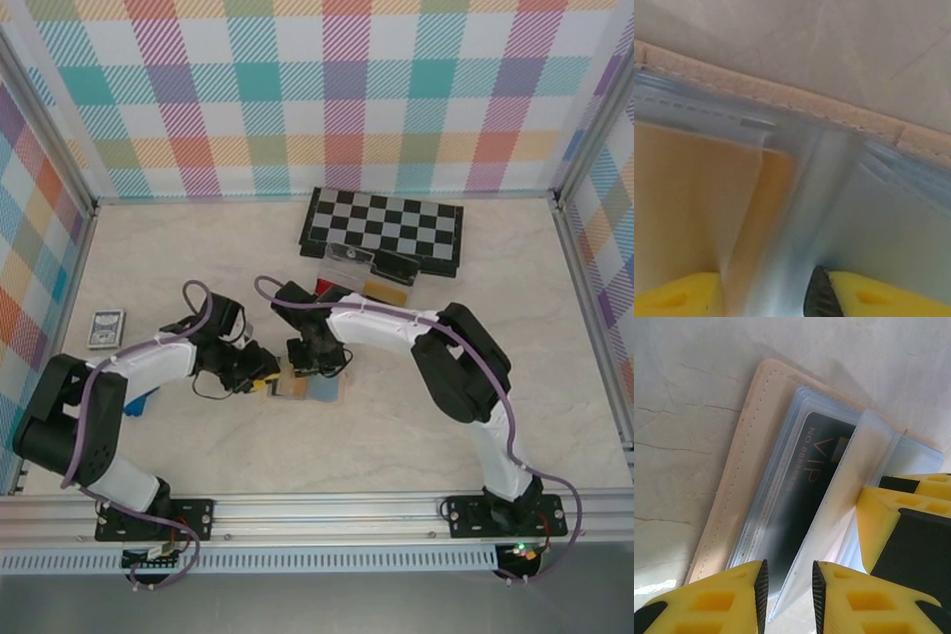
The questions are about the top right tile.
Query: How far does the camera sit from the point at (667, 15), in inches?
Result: Around 3.1 inches.
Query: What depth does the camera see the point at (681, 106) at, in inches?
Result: Roughly 3.1 inches.
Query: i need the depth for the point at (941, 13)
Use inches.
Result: About 2.9 inches from the camera.
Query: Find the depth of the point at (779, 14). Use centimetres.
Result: That's 7.6 centimetres.
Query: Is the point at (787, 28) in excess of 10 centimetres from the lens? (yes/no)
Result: no
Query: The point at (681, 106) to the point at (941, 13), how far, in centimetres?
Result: The distance is about 4.2 centimetres.
